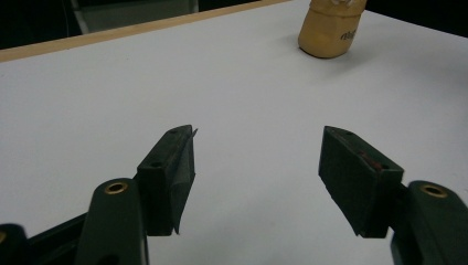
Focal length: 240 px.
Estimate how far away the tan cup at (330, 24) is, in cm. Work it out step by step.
Real size ≈ 7.3 cm
Edge pixels: (306, 16), (354, 33)
Apparent size = √((354 − 306)² + (33 − 16)²) = 51 px
Depth = focal length × real size / apparent size = 240 × 7.3 / 51 = 34.4 cm
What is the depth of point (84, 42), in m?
0.399
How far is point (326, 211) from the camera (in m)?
0.176
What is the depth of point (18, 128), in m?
0.220
